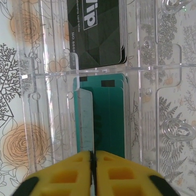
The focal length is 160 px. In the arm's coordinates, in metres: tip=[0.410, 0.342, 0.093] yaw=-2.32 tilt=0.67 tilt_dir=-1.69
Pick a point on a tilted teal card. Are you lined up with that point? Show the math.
Tilted teal card: pixel (86, 123)
Spot straight below the gripper: (50, 130)
Offset right in the picture ≈ 0.005 m
Offset up in the picture ≈ 0.018 m
Picture right, in the arm's axes = (cos(yaw), sin(yaw)) = (cos(-2.32), sin(-2.32)) = (-0.681, -0.732)
Picture up, in the arm's axes = (-sin(yaw), cos(yaw)) = (0.732, -0.681)
Move = offset right × picture right + offset up × picture up = 0.005 × (-0.681, -0.732) + 0.018 × (0.732, -0.681) = (0.010, -0.016) m
Target = tip + move = (0.410, 0.342) + (0.010, -0.016) = (0.420, 0.326) m
Distance to move = √(0.010² + (-0.016)²) = 0.019 m
Lined up (within 0.02 m)? 0.019 < 0.02, so yes
